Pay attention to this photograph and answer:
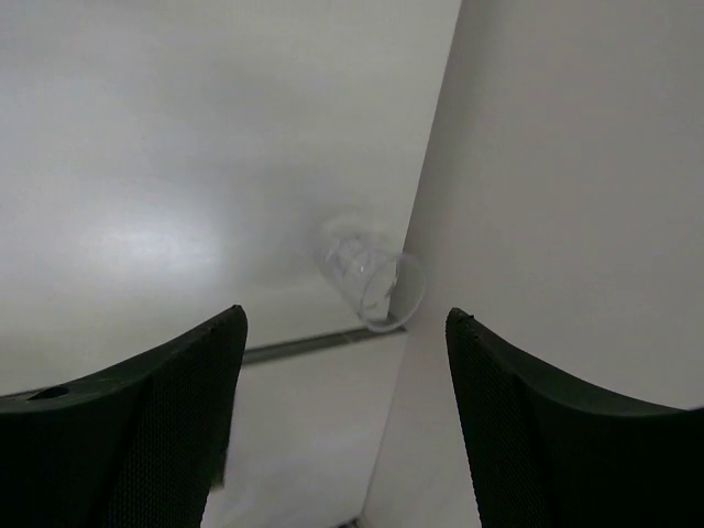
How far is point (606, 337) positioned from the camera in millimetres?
301

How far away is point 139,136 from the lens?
24.8cm

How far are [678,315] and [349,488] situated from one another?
1.337 feet

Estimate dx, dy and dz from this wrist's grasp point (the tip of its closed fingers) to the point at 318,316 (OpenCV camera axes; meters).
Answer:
(-0.033, 0.030, 0.236)

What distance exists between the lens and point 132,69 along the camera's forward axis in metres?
0.234

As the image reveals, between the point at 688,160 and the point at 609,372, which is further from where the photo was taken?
the point at 609,372

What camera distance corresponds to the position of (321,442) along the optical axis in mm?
451

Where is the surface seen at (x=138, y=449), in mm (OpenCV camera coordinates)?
(-40, 34, 77)

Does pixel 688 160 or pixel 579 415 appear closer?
pixel 579 415

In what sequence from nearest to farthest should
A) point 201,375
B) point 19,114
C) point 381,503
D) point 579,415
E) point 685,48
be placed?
1. point 579,415
2. point 201,375
3. point 19,114
4. point 685,48
5. point 381,503

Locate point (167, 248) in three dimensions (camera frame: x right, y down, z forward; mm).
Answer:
(-128, -8, 283)

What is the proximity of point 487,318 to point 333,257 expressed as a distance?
0.146m

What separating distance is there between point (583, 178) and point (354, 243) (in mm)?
183

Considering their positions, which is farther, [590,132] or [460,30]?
[460,30]

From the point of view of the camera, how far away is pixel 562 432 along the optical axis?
0.061 meters

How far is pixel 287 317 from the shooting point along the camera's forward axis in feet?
1.201

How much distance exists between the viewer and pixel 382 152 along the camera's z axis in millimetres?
354

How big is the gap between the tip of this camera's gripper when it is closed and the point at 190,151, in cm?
17.8

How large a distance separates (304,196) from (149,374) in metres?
0.252

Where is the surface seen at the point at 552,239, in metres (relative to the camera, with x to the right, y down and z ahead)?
(0.146, -0.017, 0.329)

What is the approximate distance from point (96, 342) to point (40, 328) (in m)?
0.033

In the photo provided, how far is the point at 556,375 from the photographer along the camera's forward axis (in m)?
0.087

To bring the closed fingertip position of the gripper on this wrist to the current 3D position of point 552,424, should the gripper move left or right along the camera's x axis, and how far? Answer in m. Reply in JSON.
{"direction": "right", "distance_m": 0.035}

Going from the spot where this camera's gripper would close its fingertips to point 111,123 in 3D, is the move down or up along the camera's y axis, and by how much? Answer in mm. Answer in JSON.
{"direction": "up", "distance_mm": 95}

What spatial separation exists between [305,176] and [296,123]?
39mm

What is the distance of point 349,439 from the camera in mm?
477

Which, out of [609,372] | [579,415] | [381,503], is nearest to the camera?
[579,415]
